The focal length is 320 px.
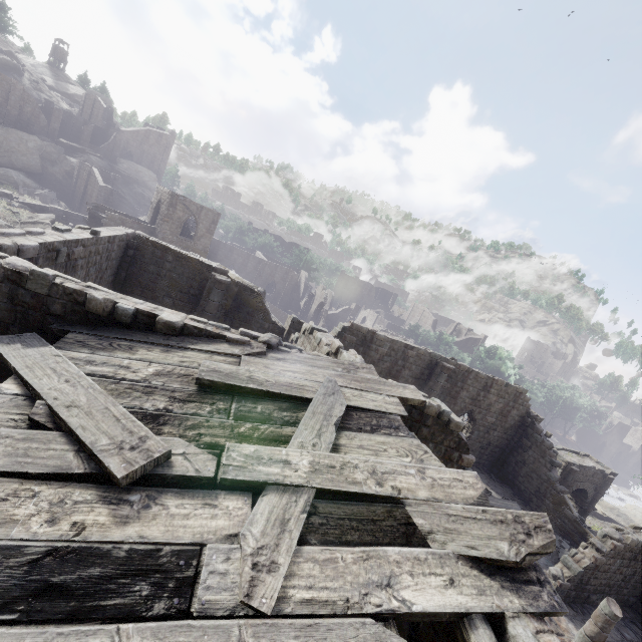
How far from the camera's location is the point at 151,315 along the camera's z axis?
7.24 meters

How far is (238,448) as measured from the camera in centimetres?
477

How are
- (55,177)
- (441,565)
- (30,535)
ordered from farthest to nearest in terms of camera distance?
(55,177), (441,565), (30,535)

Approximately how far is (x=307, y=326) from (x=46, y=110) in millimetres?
74180

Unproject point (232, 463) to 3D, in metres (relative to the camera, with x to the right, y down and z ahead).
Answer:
(-1.24, 1.99, 4.47)

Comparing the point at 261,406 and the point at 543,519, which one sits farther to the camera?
the point at 261,406

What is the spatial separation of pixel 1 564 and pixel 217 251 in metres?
52.6

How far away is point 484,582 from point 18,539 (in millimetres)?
5249

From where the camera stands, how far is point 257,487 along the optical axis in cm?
441

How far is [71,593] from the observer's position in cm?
298

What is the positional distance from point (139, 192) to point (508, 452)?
71.7 meters

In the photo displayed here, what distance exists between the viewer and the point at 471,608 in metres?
3.71

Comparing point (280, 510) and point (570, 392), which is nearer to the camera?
point (280, 510)

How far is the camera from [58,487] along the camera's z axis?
3.76 metres

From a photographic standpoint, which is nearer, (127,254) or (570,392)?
(127,254)

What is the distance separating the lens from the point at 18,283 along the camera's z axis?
21.2ft

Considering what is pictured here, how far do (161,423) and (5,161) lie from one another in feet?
222

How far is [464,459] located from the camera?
10508mm

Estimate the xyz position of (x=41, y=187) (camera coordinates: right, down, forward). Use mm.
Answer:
(-42727, -20481, 49094)

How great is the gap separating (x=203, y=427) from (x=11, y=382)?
3.06 m

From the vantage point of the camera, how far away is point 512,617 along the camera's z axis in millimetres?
3740

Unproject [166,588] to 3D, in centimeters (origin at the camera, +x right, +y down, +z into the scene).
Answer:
(-154, 265, 319)

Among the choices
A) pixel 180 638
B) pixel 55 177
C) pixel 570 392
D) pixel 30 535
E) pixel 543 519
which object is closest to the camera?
pixel 180 638
